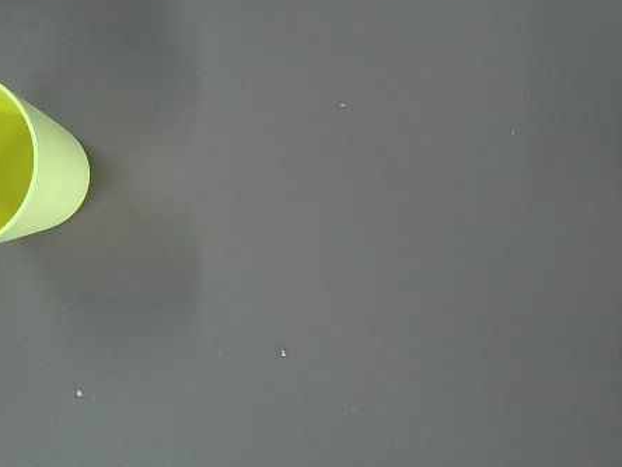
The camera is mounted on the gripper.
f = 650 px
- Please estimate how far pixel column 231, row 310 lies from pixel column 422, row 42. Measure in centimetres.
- 17.0 cm
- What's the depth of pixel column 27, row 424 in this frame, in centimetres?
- 34.5 cm
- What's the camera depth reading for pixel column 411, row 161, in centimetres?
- 33.4 cm
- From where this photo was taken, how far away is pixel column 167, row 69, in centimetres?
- 34.0 cm
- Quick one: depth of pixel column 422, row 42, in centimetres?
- 33.4 cm
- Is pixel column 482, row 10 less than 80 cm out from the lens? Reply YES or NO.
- YES
